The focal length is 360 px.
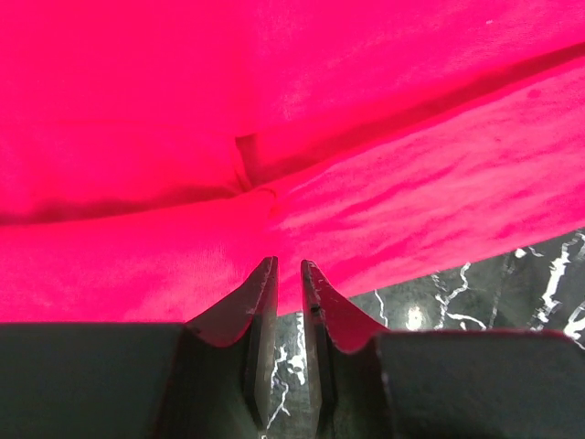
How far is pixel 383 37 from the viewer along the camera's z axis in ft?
0.532

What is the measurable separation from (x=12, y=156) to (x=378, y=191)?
177mm

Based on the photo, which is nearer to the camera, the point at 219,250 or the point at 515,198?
the point at 219,250

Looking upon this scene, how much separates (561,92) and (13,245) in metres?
0.266

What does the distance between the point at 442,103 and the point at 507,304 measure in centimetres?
15.8

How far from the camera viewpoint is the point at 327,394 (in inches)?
2.19

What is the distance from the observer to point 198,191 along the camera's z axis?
0.577 ft

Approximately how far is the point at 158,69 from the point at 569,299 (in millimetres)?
309

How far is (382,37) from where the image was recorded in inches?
6.38

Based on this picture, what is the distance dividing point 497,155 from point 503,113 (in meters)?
0.022

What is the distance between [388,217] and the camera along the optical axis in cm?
20.0

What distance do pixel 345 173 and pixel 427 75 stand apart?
0.200 feet

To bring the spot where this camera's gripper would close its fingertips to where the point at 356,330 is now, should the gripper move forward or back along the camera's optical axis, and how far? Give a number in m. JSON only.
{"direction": "back", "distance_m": 0.073}

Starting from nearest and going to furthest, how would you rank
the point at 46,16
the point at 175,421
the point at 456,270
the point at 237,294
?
the point at 175,421
the point at 237,294
the point at 46,16
the point at 456,270

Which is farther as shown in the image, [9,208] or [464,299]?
[464,299]

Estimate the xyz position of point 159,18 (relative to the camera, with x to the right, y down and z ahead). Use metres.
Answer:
(-0.055, -0.084, 0.144)

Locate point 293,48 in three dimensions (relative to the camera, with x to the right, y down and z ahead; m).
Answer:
(0.000, -0.078, 0.158)

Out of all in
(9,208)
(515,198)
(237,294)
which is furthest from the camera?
(515,198)

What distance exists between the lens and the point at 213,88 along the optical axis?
0.159 meters

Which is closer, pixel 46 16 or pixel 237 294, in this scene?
pixel 237 294

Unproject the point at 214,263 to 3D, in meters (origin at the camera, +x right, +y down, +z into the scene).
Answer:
(-0.036, 0.018, 0.161)

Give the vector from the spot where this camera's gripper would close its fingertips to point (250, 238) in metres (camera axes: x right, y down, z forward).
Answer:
(-0.018, -0.012, 0.018)

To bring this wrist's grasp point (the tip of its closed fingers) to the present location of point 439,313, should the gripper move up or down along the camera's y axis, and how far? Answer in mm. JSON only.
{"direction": "down", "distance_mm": 43}

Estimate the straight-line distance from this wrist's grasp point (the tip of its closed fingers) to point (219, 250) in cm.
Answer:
3.3

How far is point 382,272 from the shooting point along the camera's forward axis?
0.687 ft

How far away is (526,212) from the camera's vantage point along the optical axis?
210 millimetres

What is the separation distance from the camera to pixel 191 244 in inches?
5.94
